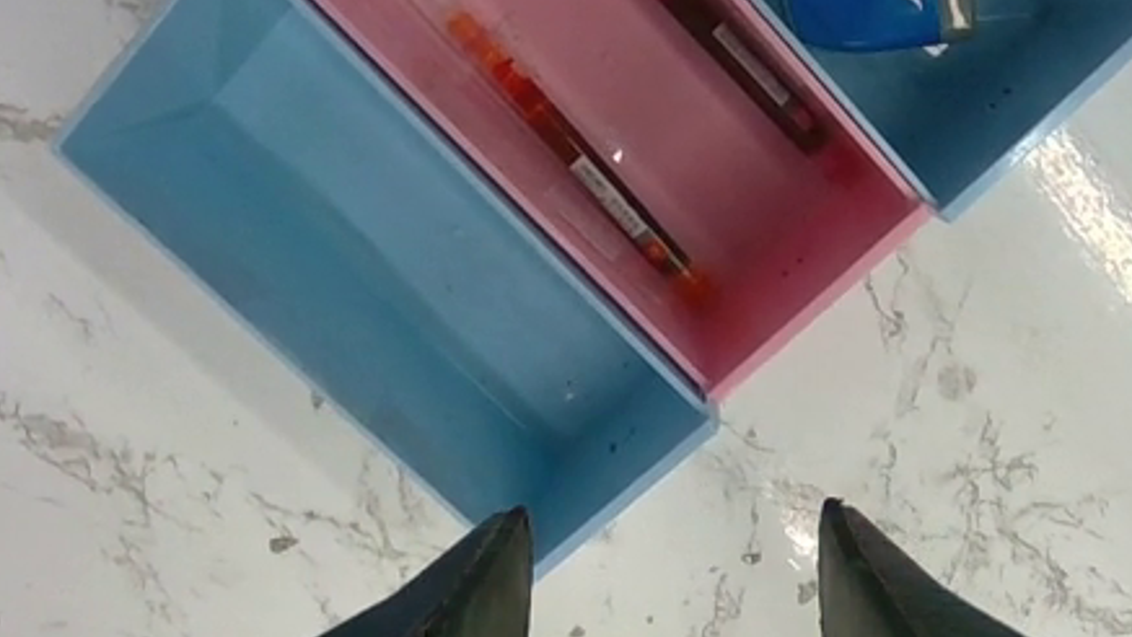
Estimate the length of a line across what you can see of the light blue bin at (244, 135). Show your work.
Physical span ≈ 16.6 cm
Edge pixels: (144, 39), (626, 506)
Span in the image = √((626 - 144)² + (506 - 39)²) = 671 px
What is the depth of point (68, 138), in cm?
24.8
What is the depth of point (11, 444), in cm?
34.7
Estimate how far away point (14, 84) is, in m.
0.310
